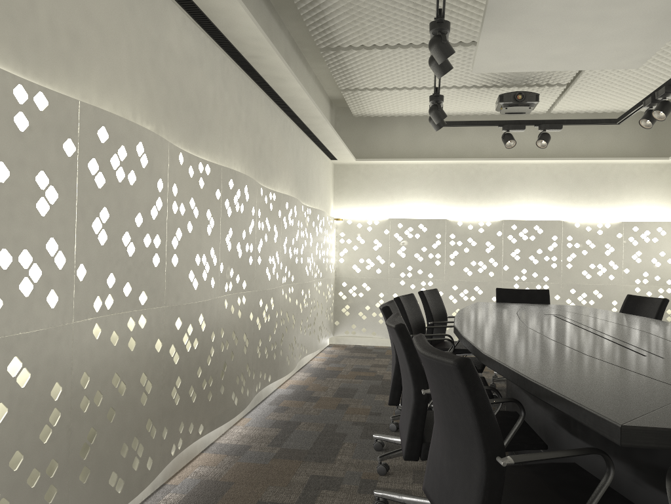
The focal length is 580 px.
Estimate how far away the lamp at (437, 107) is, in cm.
391.3
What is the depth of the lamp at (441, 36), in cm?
272.1
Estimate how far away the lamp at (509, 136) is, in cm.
466.9
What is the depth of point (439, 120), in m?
4.070
